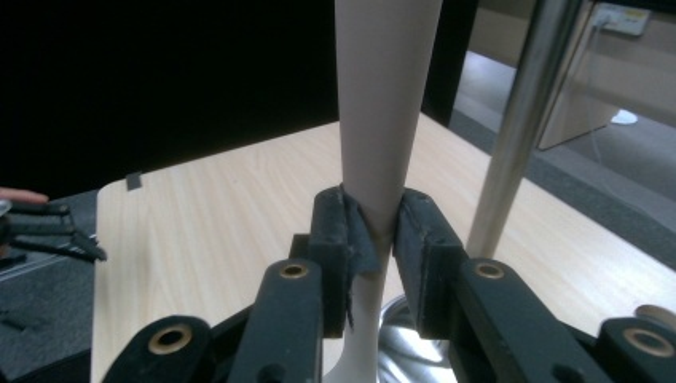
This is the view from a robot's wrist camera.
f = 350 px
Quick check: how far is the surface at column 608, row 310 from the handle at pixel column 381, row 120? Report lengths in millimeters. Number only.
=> 421
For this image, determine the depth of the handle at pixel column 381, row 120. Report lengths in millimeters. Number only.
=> 76
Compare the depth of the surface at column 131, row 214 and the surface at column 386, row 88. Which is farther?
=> surface at column 131, row 214
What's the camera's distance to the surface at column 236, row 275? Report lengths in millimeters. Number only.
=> 404
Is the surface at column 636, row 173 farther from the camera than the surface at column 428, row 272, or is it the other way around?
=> surface at column 636, row 173
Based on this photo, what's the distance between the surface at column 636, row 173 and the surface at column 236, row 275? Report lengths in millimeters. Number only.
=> 2136
